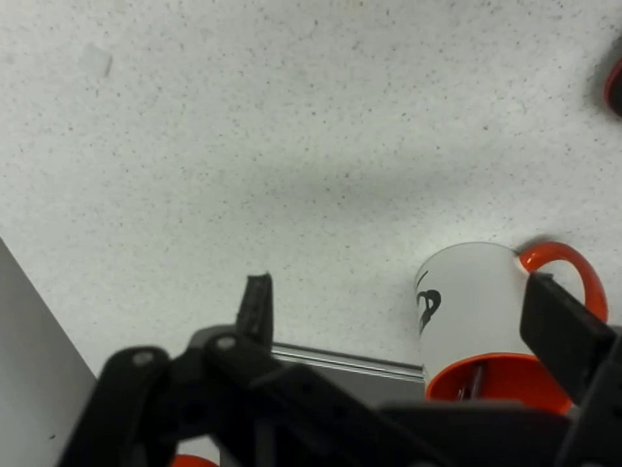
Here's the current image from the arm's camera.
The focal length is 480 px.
range to the pen at [475, 381] = 31 centimeters
farther object (the spot at pixel [509, 422] | the spot at pixel [412, 50]) = the spot at pixel [412, 50]
camera-to-spot at pixel [186, 358] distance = 12 centimeters
the spot at pixel [513, 351] depth from viewpoint = 26 centimeters
the spot at pixel [470, 257] distance to camera = 33 centimeters
farther item, the spot at pixel [485, 117] vs the spot at pixel [115, 397] = the spot at pixel [485, 117]
